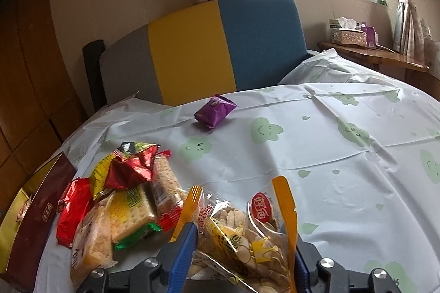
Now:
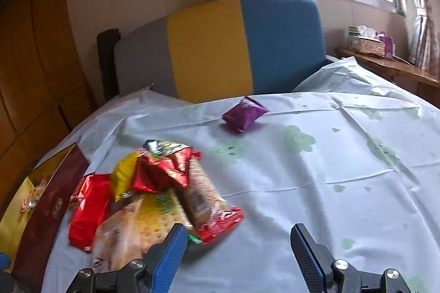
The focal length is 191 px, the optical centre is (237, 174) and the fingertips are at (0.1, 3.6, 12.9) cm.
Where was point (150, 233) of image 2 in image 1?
[119, 225]
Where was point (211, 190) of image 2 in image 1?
[172, 182]
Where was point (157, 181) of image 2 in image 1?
[127, 178]
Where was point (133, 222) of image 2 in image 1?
[103, 215]
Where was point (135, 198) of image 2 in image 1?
[109, 195]
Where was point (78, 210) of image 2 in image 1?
[64, 211]
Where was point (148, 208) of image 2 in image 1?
[120, 203]
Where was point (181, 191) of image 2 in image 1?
[148, 186]
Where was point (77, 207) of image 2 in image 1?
[63, 209]
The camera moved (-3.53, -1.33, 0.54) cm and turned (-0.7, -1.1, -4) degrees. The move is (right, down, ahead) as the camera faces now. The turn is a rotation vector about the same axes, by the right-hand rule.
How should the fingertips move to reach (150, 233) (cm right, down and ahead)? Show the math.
Match in image 1: (119, 225)
Lens distortion: too large to triangulate
Depth by eye ≈ 14.8 cm
Right of the camera ≈ -7.6 cm
Down from the camera ≈ 5.1 cm
Offset = (right, down, depth) - fingertips = (-7.6, 5.1, 14.8) - (0.1, 3.6, 12.9) = (-7.7, 1.5, 1.9) cm
Between the fingers? no
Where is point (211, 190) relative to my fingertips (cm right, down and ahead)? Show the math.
Match in image 1: (172, 182)
Lens distortion: small
With the camera's turn undone = (172, 182) rotated by (0.7, 1.1, 4) degrees = (176, 175)
Parallax in x = 176 - 211 = -35 px
Pixels from centre = 176 - 237 = -61 px
Depth = (focal length × move right - pixels from centre × move ahead) / parallax = (191 × (-3.53) - (-61) × 0.54) / (-35) = (-674.23 - (-32.94)) / (-35) = -641.29 / (-35) = 18.3 cm
Right of the camera = (x - centre x) × depth / focal length = (211 - 237) × 18.3 / 191 = -2.5 cm
Down from the camera = (y - centre y) × depth / focal length = (190 - 174) × 18.3 / 191 = 1.5 cm
Offset = (right, down, depth) - fingertips = (-2.5, 1.5, 18.3) - (0.1, 3.6, 12.9) = (-2.6, -2.1, 5.4) cm
Between the fingers? no
